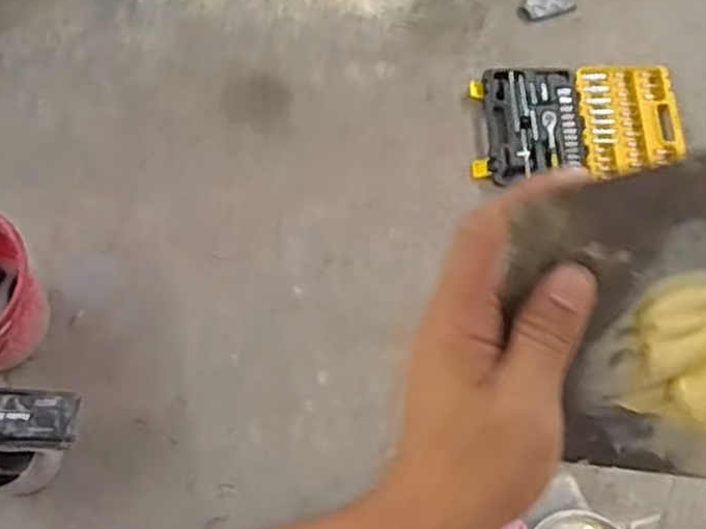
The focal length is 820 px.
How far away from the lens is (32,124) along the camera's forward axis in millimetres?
1744

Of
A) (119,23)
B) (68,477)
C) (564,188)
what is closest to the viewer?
(564,188)

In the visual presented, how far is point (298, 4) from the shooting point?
191.2 centimetres

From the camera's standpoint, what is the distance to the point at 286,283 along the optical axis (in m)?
1.614

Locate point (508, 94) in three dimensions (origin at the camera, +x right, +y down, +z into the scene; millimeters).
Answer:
(334, -368, 1824)

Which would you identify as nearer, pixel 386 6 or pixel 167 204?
pixel 167 204

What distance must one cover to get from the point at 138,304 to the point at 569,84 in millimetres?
1038

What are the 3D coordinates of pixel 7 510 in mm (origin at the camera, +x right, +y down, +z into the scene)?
(-639, 456, 1477)

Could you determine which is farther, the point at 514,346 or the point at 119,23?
the point at 119,23

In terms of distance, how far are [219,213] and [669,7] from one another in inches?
45.46

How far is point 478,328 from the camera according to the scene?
12.52 inches

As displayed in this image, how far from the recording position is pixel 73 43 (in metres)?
1.841

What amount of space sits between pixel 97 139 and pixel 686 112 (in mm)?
1293

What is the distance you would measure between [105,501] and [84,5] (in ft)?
3.680

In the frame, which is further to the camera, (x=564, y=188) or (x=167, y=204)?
(x=167, y=204)

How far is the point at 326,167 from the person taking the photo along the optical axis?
65.84 inches

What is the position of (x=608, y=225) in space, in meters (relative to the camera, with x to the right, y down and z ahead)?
(0.094, -0.015, 0.316)

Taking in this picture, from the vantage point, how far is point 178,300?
161.9cm

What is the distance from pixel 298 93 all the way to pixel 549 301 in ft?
5.052

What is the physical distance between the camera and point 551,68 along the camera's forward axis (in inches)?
73.77

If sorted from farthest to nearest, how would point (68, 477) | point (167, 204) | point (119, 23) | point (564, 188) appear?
1. point (119, 23)
2. point (167, 204)
3. point (68, 477)
4. point (564, 188)

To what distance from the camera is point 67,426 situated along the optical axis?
4.331 ft

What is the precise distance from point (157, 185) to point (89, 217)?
0.527 ft
